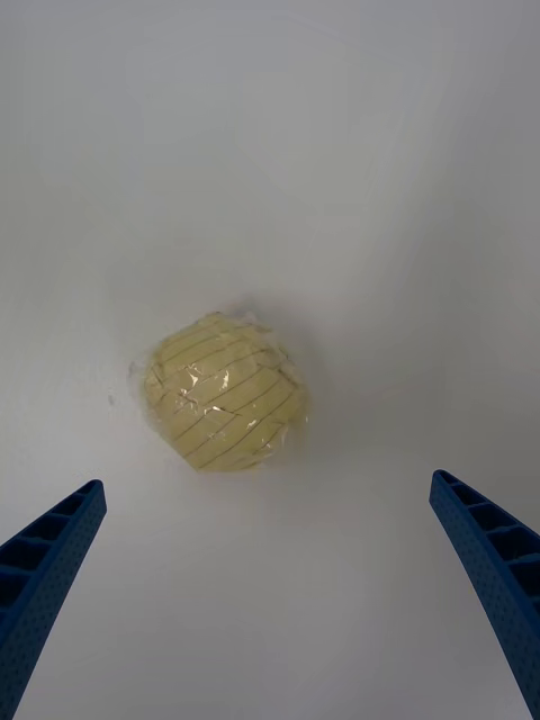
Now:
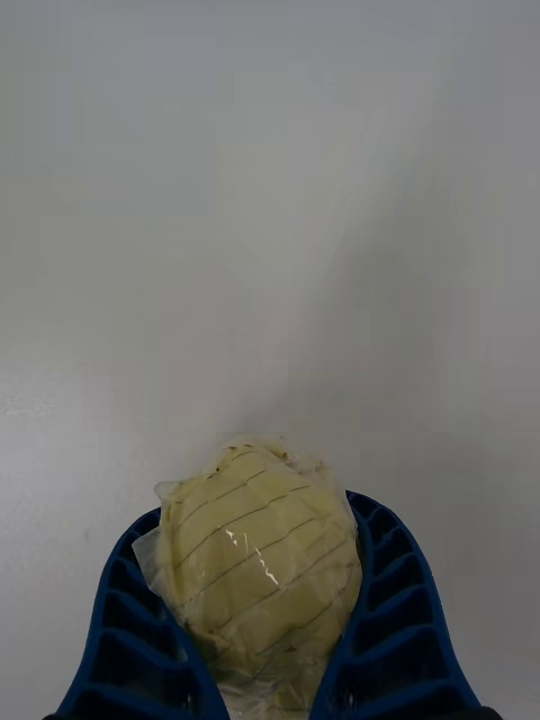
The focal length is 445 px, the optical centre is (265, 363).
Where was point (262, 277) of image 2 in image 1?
[197, 191]
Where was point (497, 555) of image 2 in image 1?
[445, 392]
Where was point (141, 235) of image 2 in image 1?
[94, 177]
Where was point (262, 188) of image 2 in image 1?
[185, 118]
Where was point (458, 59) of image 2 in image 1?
out of view
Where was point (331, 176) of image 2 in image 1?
[241, 94]
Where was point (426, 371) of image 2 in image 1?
[353, 244]
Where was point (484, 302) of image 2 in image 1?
[398, 174]
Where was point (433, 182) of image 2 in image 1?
[334, 79]
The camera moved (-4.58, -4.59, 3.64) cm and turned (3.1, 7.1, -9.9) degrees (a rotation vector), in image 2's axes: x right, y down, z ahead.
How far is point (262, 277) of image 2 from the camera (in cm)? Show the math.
In image 1: (197, 191)
Lens distortion: small
With the camera's turn undone = (197, 191) rotated by (-3.1, -7.1, 9.9) degrees = (170, 201)
Parallax in x = 170 - 262 = -92 px
Pixels from centre = 170 - 265 = -95 px
Depth = (focal length × move right - pixels from centre × move ahead) / parallax = (445 × (-4.58) - (-95) × 3.64) / (-92) = (-2038.1 - (-345.8)) / (-92) = -1692.3 / (-92) = 18.4 cm
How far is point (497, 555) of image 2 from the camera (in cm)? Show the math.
In image 1: (445, 392)
Lens distortion: small
With the camera's turn undone = (445, 392) rotated by (-3.1, -7.1, 9.9) degrees = (375, 439)
Parallax in x = 375 - 497 = -122 px
Pixels from centre = 375 - 265 = 110 px
Depth = (focal length × move right - pixels from centre × move ahead) / parallax = (445 × (-4.58) - 110 × 3.64) / (-122) = (-2038.1 - 400.4) / (-122) = -2438.5 / (-122) = 20.0 cm
